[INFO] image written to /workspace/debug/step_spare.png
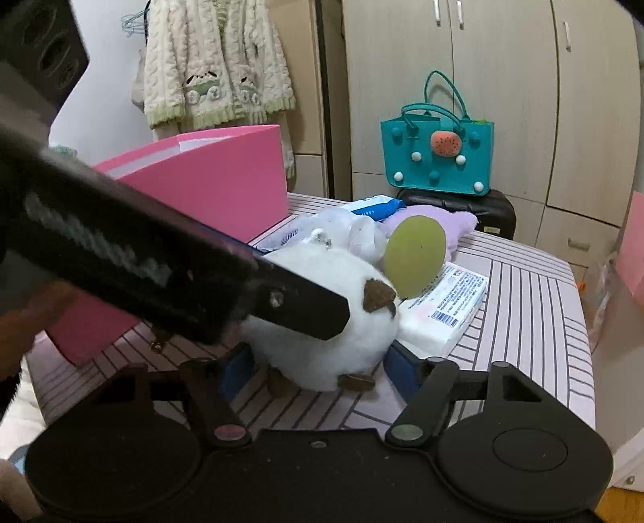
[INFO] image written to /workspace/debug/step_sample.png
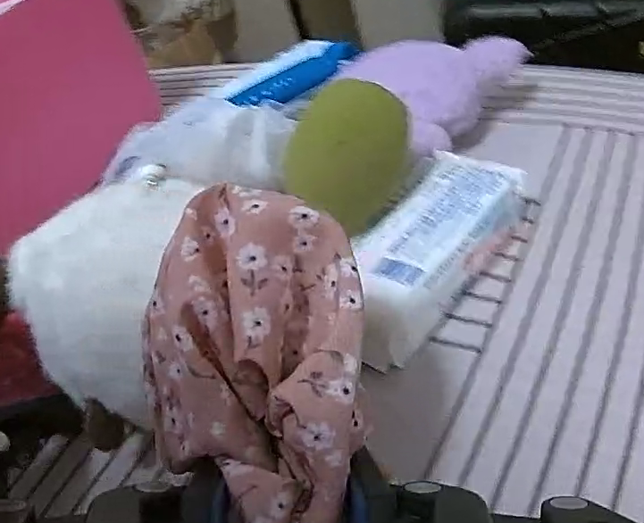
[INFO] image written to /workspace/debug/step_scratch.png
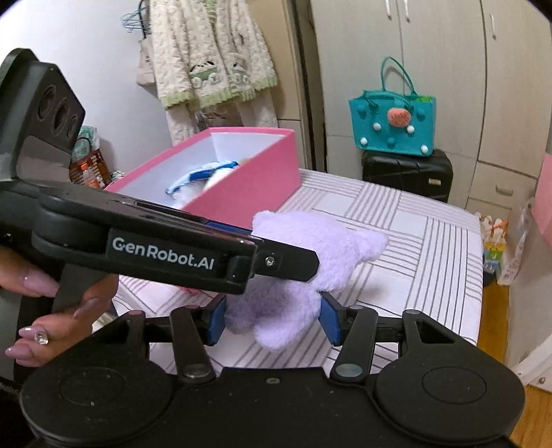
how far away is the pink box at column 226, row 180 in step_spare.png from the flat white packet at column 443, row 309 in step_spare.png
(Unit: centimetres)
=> 20.2 centimetres
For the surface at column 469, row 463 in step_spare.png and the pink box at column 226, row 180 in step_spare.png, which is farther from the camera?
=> the pink box at column 226, row 180 in step_spare.png
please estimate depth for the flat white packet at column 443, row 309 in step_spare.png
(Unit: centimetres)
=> 16.8 centimetres
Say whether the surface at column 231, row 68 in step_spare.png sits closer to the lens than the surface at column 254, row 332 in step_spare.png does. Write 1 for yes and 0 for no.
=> 0
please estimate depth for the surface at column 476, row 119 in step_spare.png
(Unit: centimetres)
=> 71.7 centimetres
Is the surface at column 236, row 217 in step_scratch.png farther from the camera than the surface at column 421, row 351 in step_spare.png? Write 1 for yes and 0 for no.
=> 1
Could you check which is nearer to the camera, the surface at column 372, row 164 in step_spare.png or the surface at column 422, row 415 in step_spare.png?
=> the surface at column 422, row 415 in step_spare.png
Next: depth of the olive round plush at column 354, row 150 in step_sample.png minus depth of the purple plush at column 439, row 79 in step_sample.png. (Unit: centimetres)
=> -5.6 centimetres
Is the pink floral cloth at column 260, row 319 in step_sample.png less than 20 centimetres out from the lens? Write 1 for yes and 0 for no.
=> 1
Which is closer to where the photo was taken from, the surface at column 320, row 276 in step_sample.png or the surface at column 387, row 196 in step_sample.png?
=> the surface at column 320, row 276 in step_sample.png
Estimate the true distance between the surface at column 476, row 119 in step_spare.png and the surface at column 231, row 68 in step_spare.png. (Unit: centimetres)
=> 79.8 centimetres
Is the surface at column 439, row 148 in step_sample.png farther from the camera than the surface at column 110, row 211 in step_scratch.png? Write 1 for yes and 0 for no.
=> 1
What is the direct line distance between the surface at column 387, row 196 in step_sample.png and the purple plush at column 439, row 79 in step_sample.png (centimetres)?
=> 7.6 centimetres
